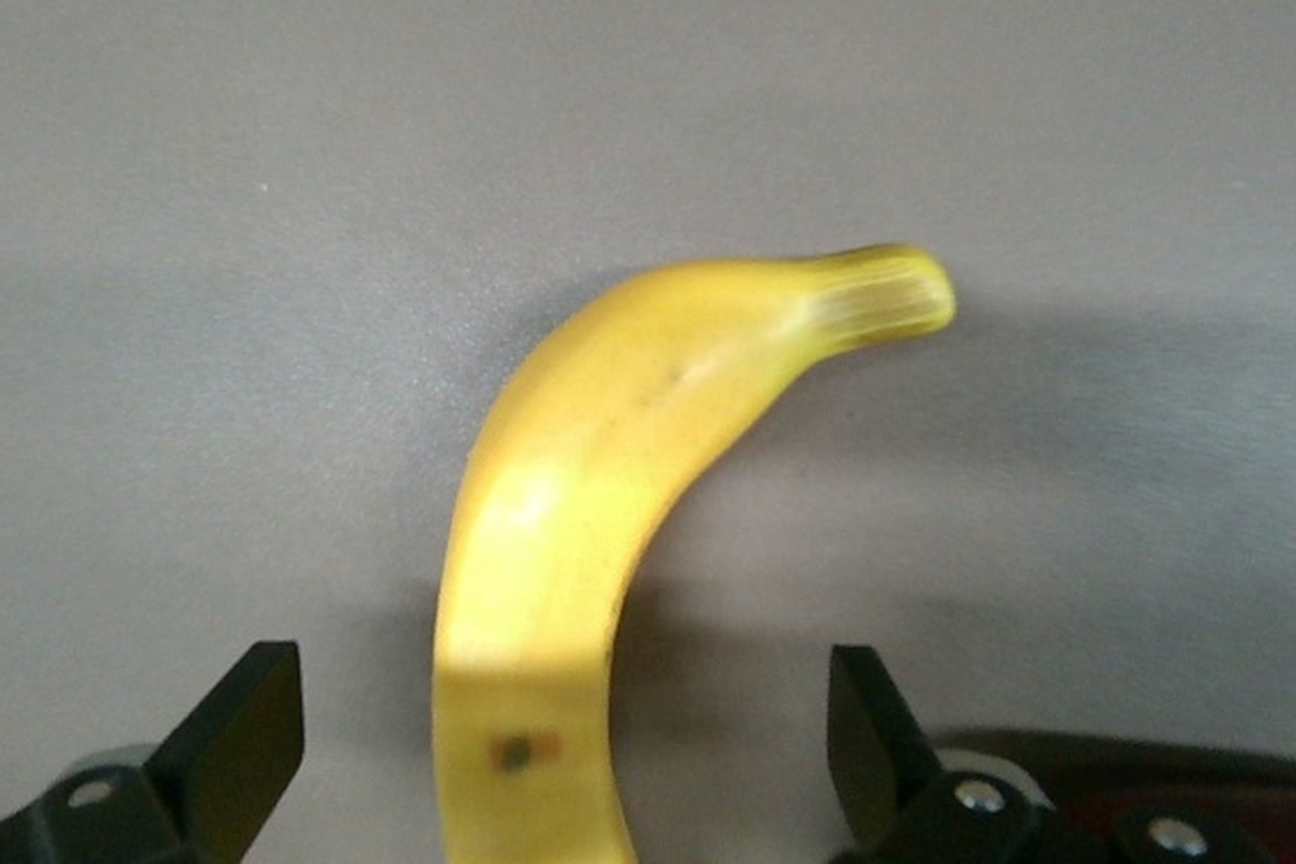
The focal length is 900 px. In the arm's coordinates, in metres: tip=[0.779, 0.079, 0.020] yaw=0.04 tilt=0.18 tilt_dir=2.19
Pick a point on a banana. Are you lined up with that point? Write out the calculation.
Banana: pixel (626, 404)
Spot straight below the gripper: (564, 695)
Error right in the image ≈ 0.014 m
Error up in the image ≈ 0.053 m
Image right, in the arm's axes = (cos(yaw), sin(yaw)) = (cos(0.04), sin(0.04)) = (0.999, 0.040)
Image up, in the arm's axes = (-sin(yaw), cos(yaw)) = (-0.040, 0.999)
Move = error right * image right + error up * image up = 0.014 * (0.999, 0.040) + 0.053 * (-0.040, 0.999) = (0.012, 0.054) m
New position = tip + move = (0.779, 0.079) + (0.012, 0.054) = (0.791, 0.133) m
Distance to move = sqrt(0.012^2 + 0.054^2) = 0.055 m
Lined up (within 0.02 m)? 0.055 >= 0.02, so no
